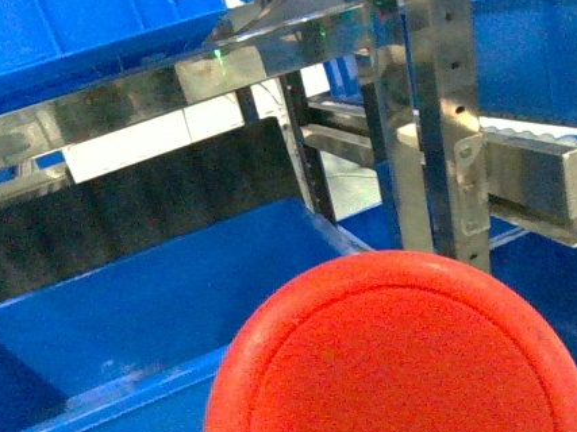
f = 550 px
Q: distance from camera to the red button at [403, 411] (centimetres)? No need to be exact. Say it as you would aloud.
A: Seven centimetres.
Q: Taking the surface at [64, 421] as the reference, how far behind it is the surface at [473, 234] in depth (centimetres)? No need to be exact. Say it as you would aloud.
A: Twenty-four centimetres.
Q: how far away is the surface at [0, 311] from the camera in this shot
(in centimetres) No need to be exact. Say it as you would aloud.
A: Seventy-one centimetres.
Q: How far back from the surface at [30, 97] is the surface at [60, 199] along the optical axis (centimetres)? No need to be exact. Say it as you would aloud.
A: Twenty-five centimetres.
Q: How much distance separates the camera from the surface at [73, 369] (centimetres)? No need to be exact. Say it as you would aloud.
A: Seventy-five centimetres.
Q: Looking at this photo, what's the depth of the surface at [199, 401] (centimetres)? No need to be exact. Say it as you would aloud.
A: Forty-four centimetres.
